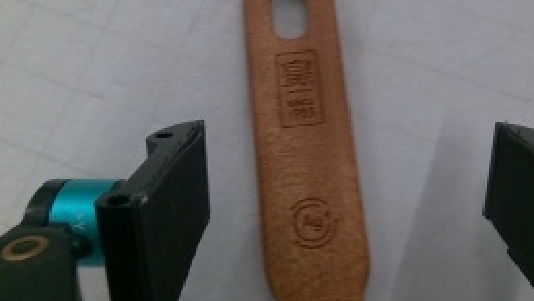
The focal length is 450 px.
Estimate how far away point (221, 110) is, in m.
0.123
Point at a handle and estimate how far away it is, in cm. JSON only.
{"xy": [316, 248], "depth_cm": 10.6}
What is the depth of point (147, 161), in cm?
7.8
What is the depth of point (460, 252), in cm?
11.3
